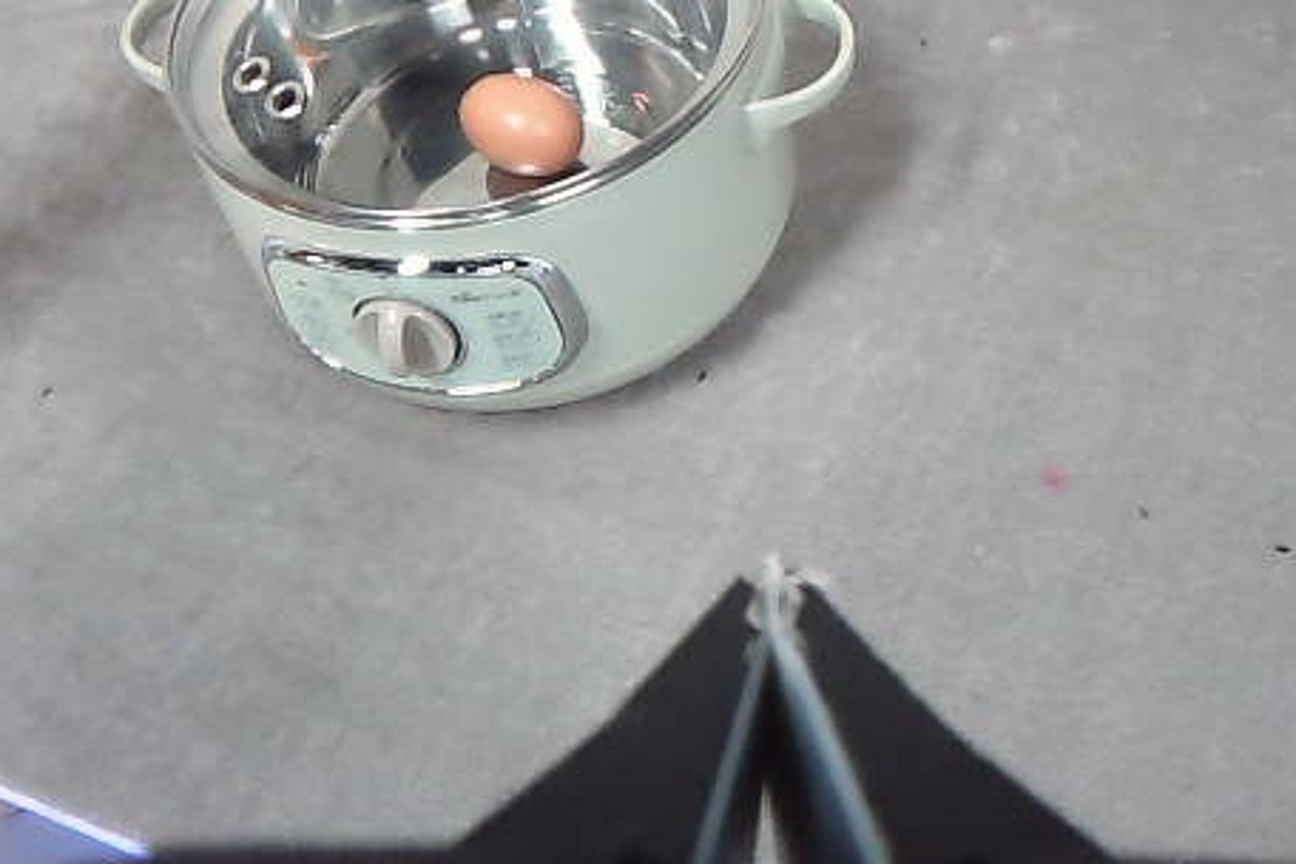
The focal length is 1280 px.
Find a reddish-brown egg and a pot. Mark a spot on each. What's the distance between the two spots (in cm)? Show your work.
Reddish-brown egg: pixel (524, 126), depth ~ 52.0 cm
Pot: pixel (504, 251), depth ~ 45.6 cm
Gap across the image ~ 5.6 cm
Depth gap = 52.0 - 45.6 = 6.4 cm
Total distance = sqrt(gap across the image**2 + depth gap**2) = sqrt(5.6**2 + 6.4**2) = 8.5 cm
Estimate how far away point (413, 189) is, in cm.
59.2
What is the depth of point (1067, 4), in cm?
67.8
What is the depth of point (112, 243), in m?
0.63
